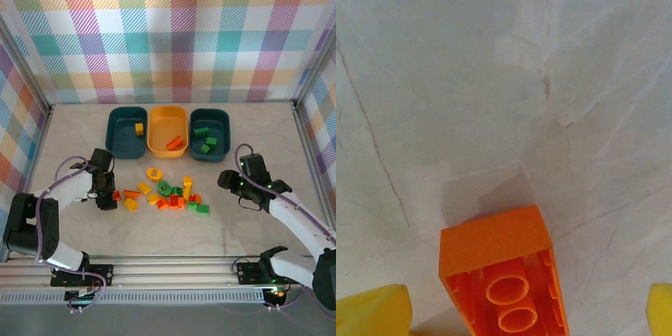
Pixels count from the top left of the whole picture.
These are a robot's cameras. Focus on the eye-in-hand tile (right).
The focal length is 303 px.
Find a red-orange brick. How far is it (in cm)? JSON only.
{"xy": [496, 254], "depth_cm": 8.4}
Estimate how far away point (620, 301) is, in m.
0.144
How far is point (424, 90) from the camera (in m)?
0.077
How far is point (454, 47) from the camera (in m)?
0.073
